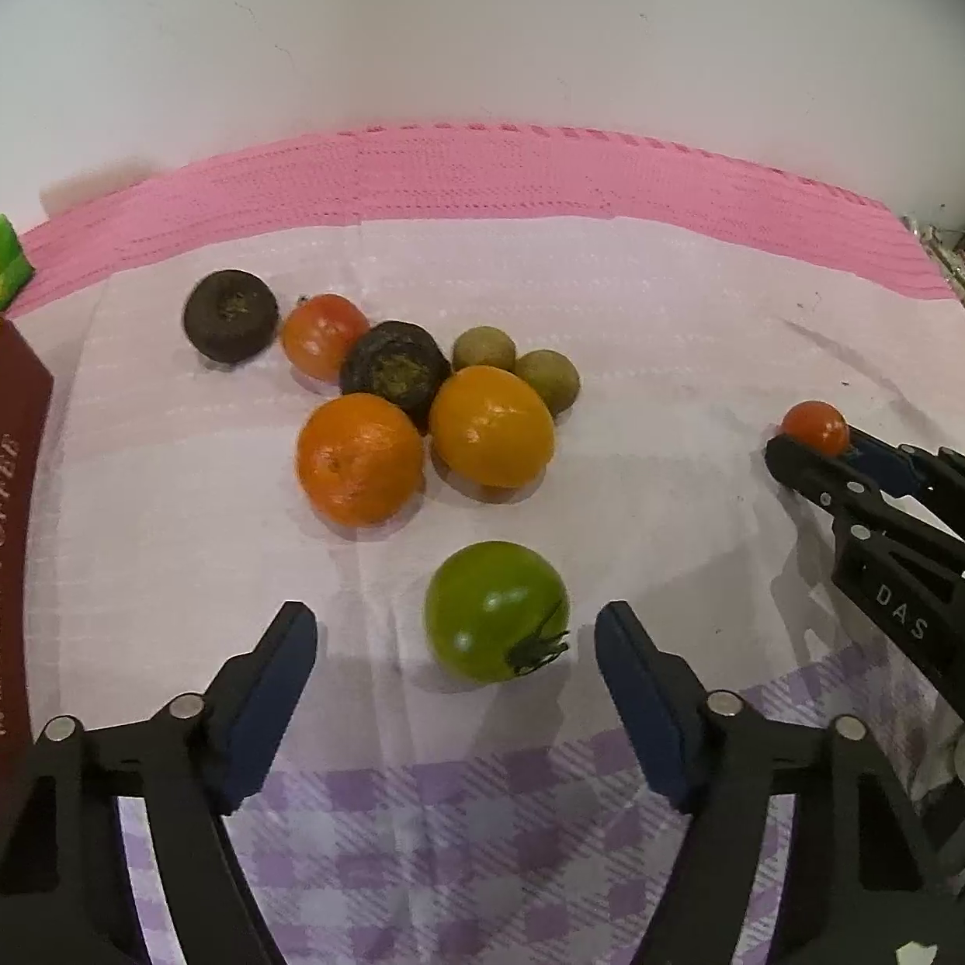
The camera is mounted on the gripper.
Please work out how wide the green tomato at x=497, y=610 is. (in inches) approximately 1.4 inches
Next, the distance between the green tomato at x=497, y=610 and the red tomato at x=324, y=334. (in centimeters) approximately 10.8 centimeters
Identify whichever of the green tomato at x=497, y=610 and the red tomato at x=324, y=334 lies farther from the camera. the red tomato
